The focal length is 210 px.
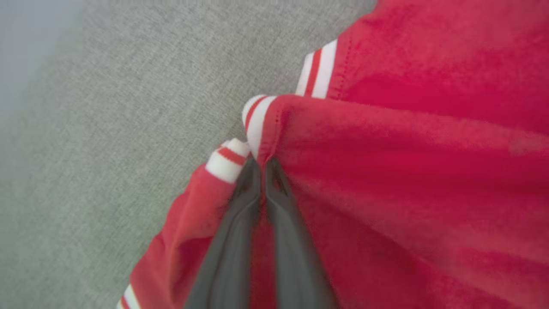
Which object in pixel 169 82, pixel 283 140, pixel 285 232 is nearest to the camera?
pixel 285 232

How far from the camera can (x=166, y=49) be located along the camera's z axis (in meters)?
0.11

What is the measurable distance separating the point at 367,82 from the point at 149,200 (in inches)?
4.60

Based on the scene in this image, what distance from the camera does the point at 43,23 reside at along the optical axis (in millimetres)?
138

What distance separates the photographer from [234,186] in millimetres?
79

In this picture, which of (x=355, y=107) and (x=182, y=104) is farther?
(x=182, y=104)

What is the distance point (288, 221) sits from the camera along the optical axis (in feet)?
0.21

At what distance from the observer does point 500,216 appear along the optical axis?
0.07 meters

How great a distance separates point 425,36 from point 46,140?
20.8 cm

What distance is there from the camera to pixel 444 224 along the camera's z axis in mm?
70

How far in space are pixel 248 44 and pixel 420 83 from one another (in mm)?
79

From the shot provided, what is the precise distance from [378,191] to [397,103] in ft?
0.12

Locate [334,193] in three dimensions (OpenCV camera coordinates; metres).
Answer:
(0.024, 0.018, 0.082)

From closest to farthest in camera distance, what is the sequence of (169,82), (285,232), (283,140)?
(285,232) → (283,140) → (169,82)

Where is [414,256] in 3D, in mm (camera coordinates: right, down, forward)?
(54, 41, 76)

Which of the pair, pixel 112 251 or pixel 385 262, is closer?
pixel 385 262

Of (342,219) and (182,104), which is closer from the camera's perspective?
(342,219)

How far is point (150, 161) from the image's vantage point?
106mm

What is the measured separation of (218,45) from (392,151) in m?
0.10

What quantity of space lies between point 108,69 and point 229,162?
0.10m

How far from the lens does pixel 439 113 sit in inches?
3.08

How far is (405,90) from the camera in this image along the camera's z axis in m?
0.08

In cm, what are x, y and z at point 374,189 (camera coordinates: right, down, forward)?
(3.9, 1.5, 7.9)
